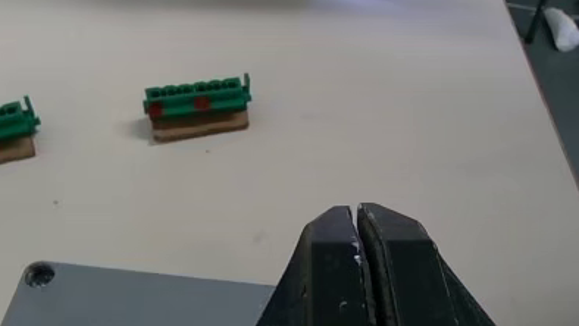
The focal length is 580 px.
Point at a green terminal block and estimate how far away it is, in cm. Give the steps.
Position in the image: (222, 94)
Opposite edges: (144, 106), (248, 91)
Apparent size = √((248 − 144)² + (106 − 91)²) = 105 px
Actual size ≈ 4.6 cm
Depth = focal length × actual size ÷ apparent size = 580 × 4.6 ÷ 105 = 25.4 cm
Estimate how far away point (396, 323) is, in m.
0.065
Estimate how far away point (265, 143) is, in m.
0.258
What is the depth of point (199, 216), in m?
0.230
